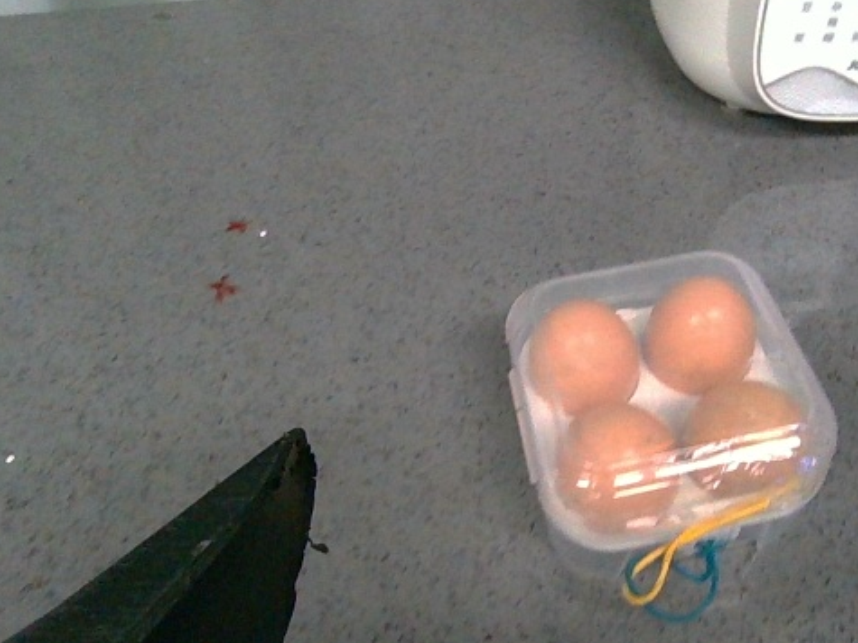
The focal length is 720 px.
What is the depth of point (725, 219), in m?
0.39
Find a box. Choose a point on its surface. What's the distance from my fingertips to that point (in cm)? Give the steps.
Where the fingertips would meet: pixel (601, 457), depth: about 10.2 cm
Box: pixel (678, 484), depth: about 22.4 cm
Forward = object depth - fingertip depth = 22.4 - 10.2 = 12.2 cm
Right of the fingertips: about 3.5 cm
Down from the fingertips: about 3.4 cm
Distance = sqrt(forward^2 + right^2 + down^2) = sqrt(12.2^2 + 3.5^2 + 3.4^2) = 13.1 cm
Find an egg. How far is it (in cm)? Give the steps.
Position in the image: (703, 326)
Opposite edges: (645, 353), (752, 315)
Apparent size = sqrt((752 - 645)^2 + (353 - 315)^2) = 114 px
Physical size: about 4.2 cm
Depth = focal length * physical size / apparent size = 720 * 4.2 / 114 = 26.5 cm
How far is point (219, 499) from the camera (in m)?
0.08
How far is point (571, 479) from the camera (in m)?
0.23
